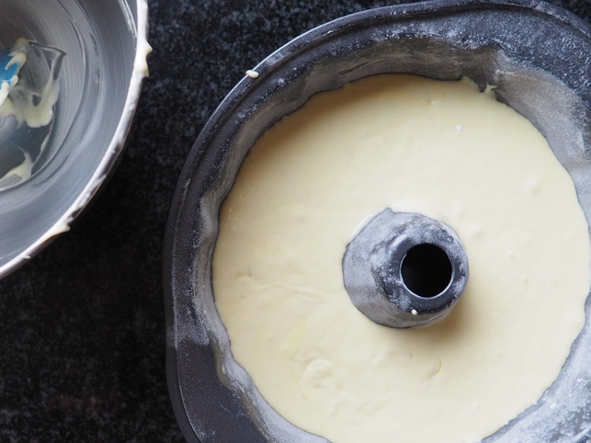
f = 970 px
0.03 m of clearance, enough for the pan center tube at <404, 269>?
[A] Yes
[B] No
B
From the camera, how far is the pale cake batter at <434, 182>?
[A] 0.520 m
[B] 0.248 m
A
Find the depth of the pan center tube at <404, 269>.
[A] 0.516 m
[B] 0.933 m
A
